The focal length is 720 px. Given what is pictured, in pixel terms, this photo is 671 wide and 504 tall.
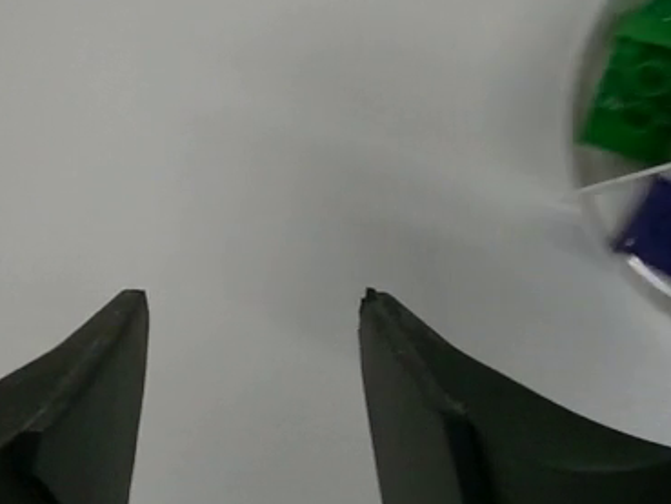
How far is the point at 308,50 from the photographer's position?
356 mm

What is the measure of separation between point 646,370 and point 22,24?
38.8cm

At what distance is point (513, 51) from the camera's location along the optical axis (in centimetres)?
32.3

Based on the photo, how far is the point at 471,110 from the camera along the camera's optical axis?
1.085ft

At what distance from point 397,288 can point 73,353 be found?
0.252 meters

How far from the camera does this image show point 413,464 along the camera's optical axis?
0.104 meters

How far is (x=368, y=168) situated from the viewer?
34.9cm

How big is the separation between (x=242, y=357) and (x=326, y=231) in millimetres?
81

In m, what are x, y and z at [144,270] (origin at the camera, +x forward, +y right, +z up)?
(0.397, -0.108, -0.010)

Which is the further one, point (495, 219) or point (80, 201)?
point (80, 201)

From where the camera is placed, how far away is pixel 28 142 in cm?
42.2

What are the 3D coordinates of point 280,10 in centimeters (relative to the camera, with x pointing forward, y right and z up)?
(36.0, -2.8, 12.4)

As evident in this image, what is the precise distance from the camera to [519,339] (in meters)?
0.330

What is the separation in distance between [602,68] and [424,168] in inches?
3.93

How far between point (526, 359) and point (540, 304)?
0.083 feet

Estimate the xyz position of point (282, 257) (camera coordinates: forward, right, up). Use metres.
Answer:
(0.368, -0.027, -0.002)

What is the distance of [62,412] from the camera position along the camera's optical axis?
85 millimetres

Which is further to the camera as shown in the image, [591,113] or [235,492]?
[235,492]

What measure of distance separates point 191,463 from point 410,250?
0.556 feet

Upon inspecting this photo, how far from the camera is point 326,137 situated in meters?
0.356

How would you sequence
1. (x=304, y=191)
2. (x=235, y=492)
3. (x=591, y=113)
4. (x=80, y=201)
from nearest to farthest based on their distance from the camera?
(x=591, y=113) < (x=304, y=191) < (x=235, y=492) < (x=80, y=201)

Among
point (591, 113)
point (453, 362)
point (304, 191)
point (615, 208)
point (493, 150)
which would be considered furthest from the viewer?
point (304, 191)

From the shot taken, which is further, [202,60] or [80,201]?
[80,201]
